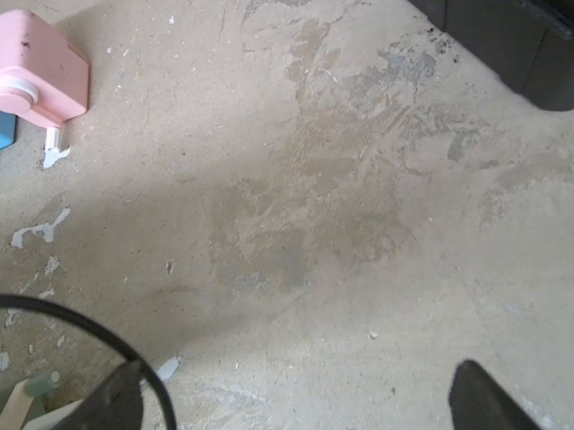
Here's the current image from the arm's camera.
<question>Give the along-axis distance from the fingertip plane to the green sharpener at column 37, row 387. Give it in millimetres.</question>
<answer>about 119mm</answer>
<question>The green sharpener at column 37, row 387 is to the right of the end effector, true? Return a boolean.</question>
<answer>false</answer>
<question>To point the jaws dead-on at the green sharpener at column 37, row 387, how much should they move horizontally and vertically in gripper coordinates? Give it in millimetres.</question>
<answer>182mm left / 172mm down</answer>
